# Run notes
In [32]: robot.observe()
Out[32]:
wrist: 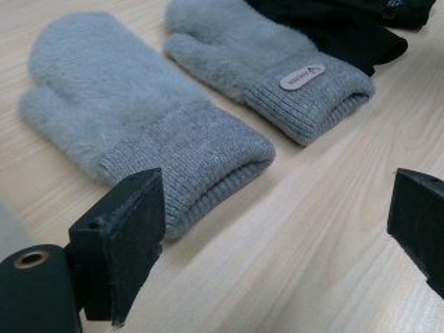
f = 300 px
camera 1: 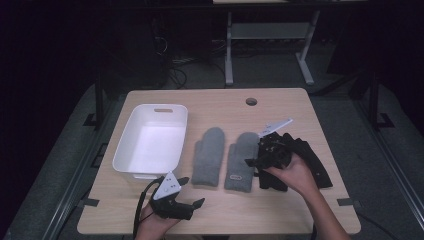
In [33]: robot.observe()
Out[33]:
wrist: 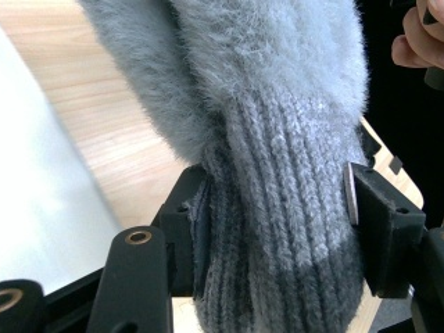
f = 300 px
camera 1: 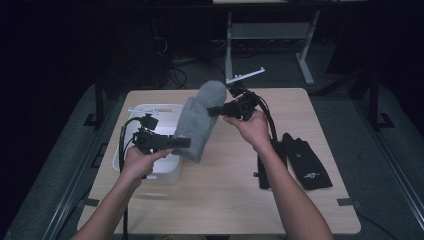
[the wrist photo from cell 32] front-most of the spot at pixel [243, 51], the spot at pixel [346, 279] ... spot at pixel [346, 279]
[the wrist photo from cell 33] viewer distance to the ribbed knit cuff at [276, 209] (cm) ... 7.6
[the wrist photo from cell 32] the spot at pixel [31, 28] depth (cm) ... 32.5
